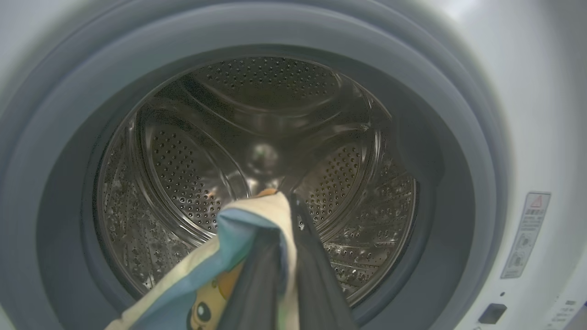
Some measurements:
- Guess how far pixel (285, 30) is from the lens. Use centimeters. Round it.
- around 9 cm
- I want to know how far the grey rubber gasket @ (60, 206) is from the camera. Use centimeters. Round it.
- around 14 cm
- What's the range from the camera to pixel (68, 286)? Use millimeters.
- around 153 mm
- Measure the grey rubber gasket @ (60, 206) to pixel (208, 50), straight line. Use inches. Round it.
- around 6 in
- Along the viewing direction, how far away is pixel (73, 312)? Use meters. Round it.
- around 0.15 m
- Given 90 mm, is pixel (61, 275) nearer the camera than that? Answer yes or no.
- no
